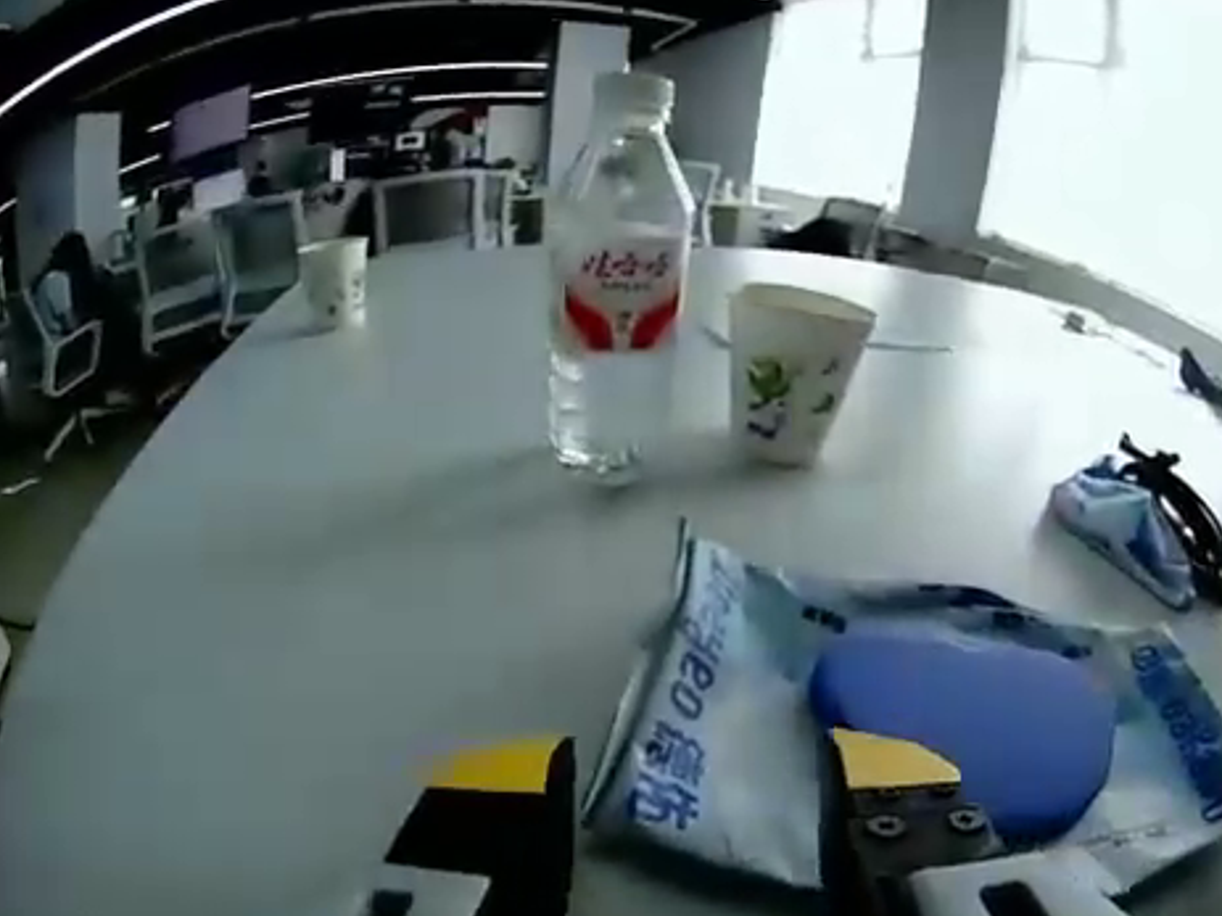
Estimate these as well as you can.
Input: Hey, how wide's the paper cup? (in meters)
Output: 0.056 meters.
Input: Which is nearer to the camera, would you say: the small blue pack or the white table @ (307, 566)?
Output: The white table.
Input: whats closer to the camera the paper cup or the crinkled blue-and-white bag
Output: The crinkled blue-and-white bag.
